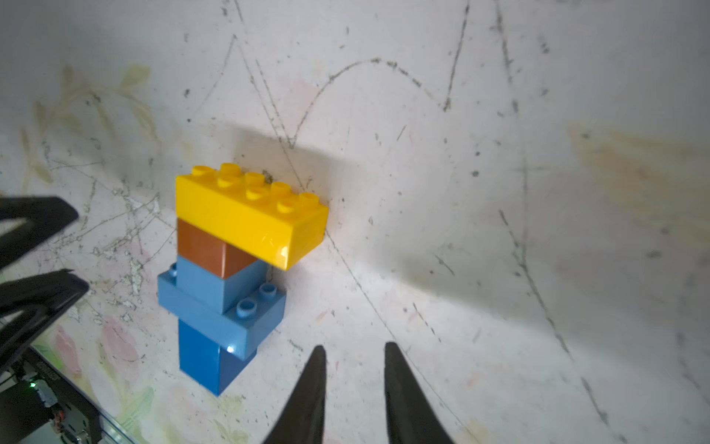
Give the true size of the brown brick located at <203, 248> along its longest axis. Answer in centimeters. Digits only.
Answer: 3.5
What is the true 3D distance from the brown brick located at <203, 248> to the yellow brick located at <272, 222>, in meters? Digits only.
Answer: 0.045
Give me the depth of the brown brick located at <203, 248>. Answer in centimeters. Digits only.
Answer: 11.9
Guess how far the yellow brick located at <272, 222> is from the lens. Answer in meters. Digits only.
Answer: 0.100
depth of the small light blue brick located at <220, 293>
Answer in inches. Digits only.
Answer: 4.8
